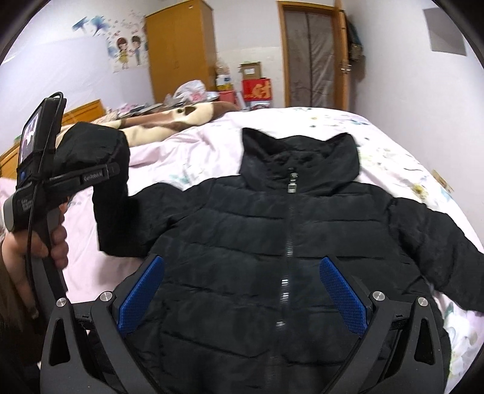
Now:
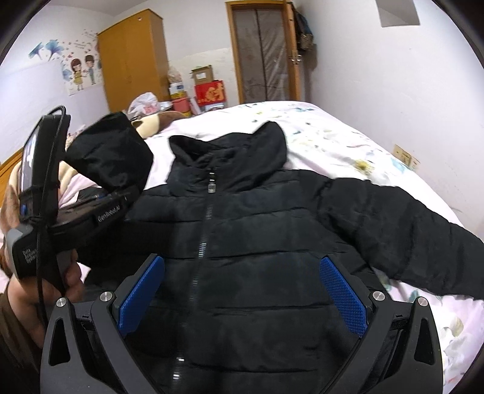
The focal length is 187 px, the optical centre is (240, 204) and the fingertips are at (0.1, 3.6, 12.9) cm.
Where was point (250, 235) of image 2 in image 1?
[334, 239]
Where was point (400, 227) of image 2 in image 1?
[446, 248]
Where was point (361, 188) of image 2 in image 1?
[419, 210]
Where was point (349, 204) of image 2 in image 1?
[413, 223]
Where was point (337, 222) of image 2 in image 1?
[405, 237]
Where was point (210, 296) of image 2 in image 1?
[300, 295]
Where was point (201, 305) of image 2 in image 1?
[292, 303]
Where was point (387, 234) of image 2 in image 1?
[438, 253]
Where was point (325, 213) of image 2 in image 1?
[395, 228]
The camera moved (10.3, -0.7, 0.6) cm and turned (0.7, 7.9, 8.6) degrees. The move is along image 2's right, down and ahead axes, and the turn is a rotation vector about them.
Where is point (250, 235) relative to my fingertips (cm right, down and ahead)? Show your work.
Same point in image 1: (334, 239)
Lens distortion: too large to triangulate
Depth ~ 27.6 cm
Right of the camera = (x - centre x) * depth / focal length = (250 - 240) * 27.6 / 187 = 1.5 cm
Down from the camera = (y - centre y) * depth / focal length = (235 - 204) * 27.6 / 187 = 4.6 cm
From the fingertips = (right, down, depth) - fingertips = (1.5, 4.6, 27.6) - (0.1, 3.6, 12.9) = (1.4, 1.0, 14.7) cm
Between the fingers? no
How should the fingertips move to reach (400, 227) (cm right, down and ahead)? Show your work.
Same point in image 1: (446, 248)
Lens distortion: too large to triangulate
Depth ~ 19.7 cm
Right of the camera ~ 23.3 cm
Down from the camera ~ 3.4 cm
From the fingertips = (right, down, depth) - fingertips = (23.3, 3.4, 19.7) - (0.1, 3.6, 12.9) = (23.2, -0.2, 6.8) cm
Between the fingers? no
